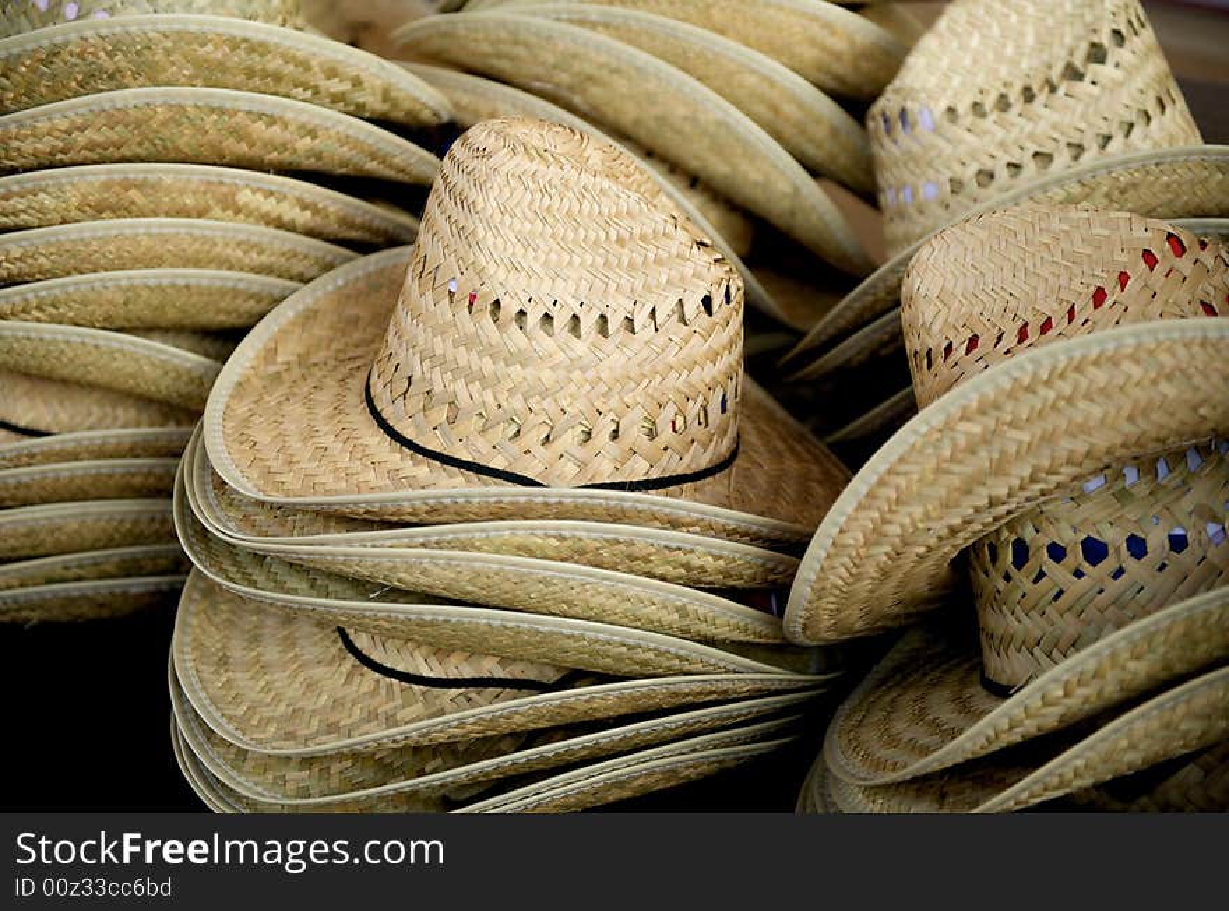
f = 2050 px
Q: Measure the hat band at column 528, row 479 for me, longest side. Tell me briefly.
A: Estimated 190 millimetres.
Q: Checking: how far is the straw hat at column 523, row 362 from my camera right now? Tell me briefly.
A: About 1040 millimetres from the camera.
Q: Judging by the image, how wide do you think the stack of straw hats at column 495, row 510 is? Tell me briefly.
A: Around 366 millimetres, I'd say.
